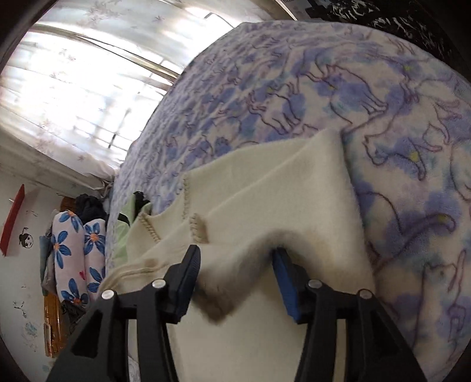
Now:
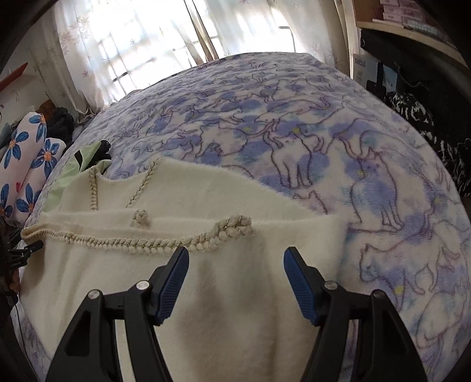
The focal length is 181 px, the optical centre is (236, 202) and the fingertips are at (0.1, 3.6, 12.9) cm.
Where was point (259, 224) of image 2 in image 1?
[278, 169]
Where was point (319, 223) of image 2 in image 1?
[316, 141]
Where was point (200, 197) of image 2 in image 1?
[230, 179]
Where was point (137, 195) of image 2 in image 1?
[185, 209]
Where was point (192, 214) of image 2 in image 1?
[231, 193]
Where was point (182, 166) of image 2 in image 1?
[206, 168]
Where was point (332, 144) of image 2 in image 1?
[299, 82]
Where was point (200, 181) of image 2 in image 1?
[224, 169]
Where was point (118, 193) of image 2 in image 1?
[171, 218]
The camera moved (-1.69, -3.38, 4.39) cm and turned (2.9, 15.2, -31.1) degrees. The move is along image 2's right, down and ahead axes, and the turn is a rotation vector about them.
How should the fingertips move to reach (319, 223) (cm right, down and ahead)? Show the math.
Match in image 1: (316, 141)
Lens distortion: too large to triangulate
Depth by eye ≈ 14.7 cm
Right of the camera ≈ 7.4 cm
Down from the camera ≈ 1.8 cm
Offset = (right, down, depth) - fingertips = (7.4, 1.8, 14.7) - (0.1, 3.6, 12.9) = (7.3, -1.8, 1.8) cm
Would the fingertips close on that exact spot? no
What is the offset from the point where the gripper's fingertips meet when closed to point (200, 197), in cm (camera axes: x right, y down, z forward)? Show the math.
Match in image 1: (230, 179)
Lens distortion: small
Corrected for the turn = (230, 179) rotated by (-2.9, -15.2, 31.1) degrees = (194, 174)
Shift in y = 174 - 197 = -23 px
Pixels from centre = 174 - 202 = -28 px
Depth = (focal length · move down - pixels from centre · move ahead) / shift = (181 · (-3.38) - (-28) · 4.39) / (-23) = (-611.78 - (-122.92)) / (-23) = -488.86 / (-23) = 21.3 cm
Right of the camera = (x - centre x) · depth / focal length = (200 - 236) · 21.3 / 181 = -4.2 cm
Down from the camera = (y - centre y) · depth / focal length = (197 - 202) · 21.3 / 181 = -0.6 cm
Offset = (right, down, depth) - fingertips = (-4.2, -0.6, 21.3) - (0.1, 3.6, 12.9) = (-4.3, -4.2, 8.4) cm
Would the fingertips close on that exact spot? no
